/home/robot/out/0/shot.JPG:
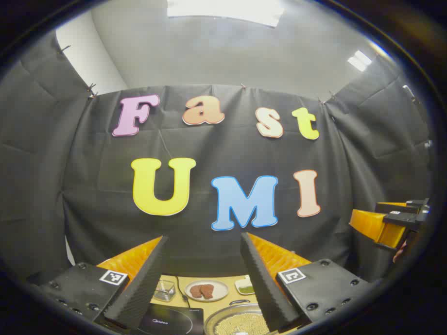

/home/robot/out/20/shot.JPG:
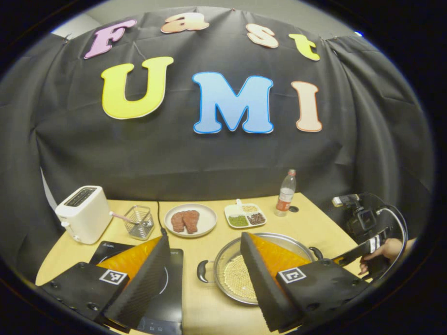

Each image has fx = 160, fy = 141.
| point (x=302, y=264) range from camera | 0.081m |
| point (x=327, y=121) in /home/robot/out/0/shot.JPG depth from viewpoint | 1.001m |
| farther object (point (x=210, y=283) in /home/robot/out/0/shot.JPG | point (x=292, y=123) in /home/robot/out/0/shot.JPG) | point (x=292, y=123) in /home/robot/out/0/shot.JPG |
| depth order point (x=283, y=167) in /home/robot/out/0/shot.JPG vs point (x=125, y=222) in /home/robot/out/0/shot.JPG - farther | point (x=283, y=167) in /home/robot/out/0/shot.JPG |
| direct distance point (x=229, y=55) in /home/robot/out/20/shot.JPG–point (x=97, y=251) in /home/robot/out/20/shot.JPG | 1.015m |
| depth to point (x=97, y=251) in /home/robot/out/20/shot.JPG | 0.292m |
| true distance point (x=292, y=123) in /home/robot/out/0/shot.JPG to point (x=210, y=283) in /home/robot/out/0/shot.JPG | 1.238m |
